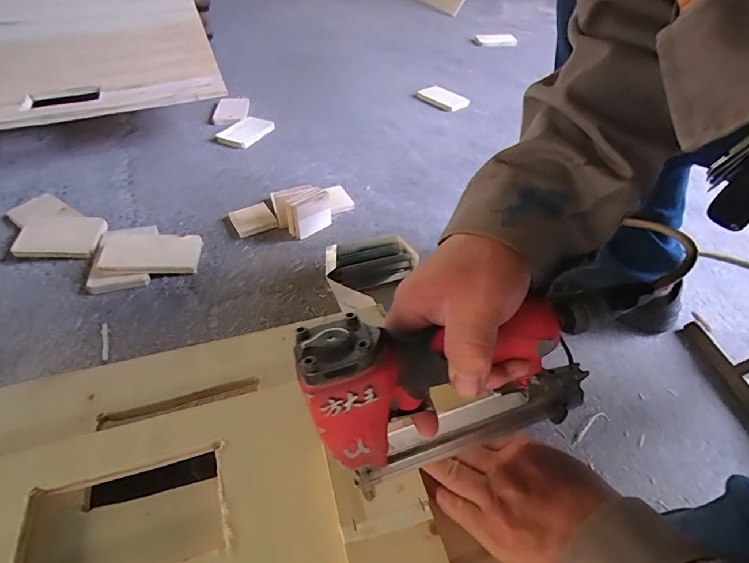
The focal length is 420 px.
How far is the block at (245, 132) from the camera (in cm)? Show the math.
Edge pixels: (225, 145), (269, 120)
Actual size: about 12.8 cm
Size in the image = sqrt((269 - 225)^2 + (145 - 120)^2) = 51 px
Distance from the camera = focal length * actual size / size in the image = 420 * 12.8 / 51 = 105.4 cm
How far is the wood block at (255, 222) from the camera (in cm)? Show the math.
Edge pixels: (233, 226), (273, 213)
Actual size: about 8.2 cm
Size in the image = sqrt((273 - 233)^2 + (226 - 213)^2) = 42 px
Distance from the camera = focal length * actual size / size in the image = 420 * 8.2 / 42 = 82.0 cm
